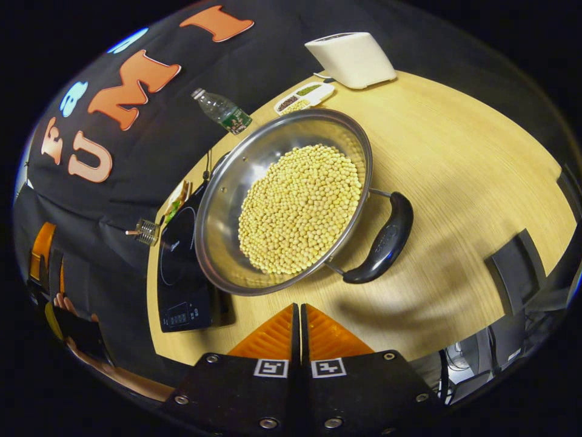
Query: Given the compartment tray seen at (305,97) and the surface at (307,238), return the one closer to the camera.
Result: The surface at (307,238), it seems.
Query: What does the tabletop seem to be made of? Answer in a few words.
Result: Light-coloured wood
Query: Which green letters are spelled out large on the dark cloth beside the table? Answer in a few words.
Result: The large letters are orange, spelling UMI
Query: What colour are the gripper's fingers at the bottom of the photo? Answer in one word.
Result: Orange
